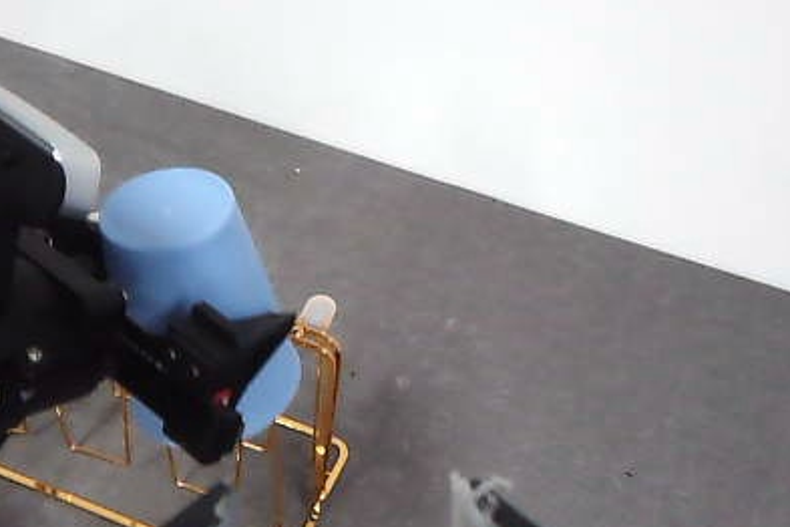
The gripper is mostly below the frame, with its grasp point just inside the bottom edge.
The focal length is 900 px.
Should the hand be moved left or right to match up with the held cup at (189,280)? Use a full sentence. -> The side of the gripper that the held cup at (189,280) is on is the left.
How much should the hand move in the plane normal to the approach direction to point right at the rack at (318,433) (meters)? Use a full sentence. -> The gripper should go 0.026 m to the left and 0.185 m down.
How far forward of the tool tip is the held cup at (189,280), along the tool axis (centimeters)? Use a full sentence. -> The axial distance from the jaws to the held cup at (189,280) is 19.6 cm.
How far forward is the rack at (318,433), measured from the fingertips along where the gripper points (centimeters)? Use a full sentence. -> Along the tool axis, the rack at (318,433) sits beyond the tool tip by 37.2 cm.
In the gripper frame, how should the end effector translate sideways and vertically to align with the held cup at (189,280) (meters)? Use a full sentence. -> It's 0.062 m to the left and 0.029 m down in the gripper's frame.
